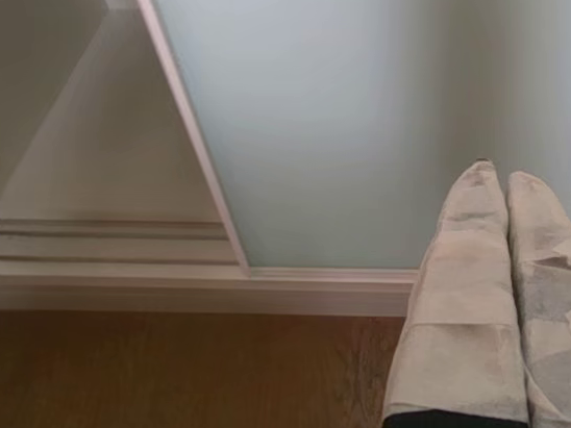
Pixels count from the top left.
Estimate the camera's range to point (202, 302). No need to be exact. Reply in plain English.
I'd estimate 99 centimetres.
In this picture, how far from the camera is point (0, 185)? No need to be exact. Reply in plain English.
Close to 109 centimetres.
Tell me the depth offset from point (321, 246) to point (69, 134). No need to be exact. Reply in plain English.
28 centimetres behind.
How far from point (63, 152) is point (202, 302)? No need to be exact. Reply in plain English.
I get 34 centimetres.
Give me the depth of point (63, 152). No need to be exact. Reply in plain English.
Roughly 114 centimetres.
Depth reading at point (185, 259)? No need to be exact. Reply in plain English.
Around 96 centimetres.
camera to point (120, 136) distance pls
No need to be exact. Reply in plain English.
Roughly 114 centimetres from the viewpoint.
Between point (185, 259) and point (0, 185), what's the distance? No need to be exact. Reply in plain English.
Around 32 centimetres, point to point.
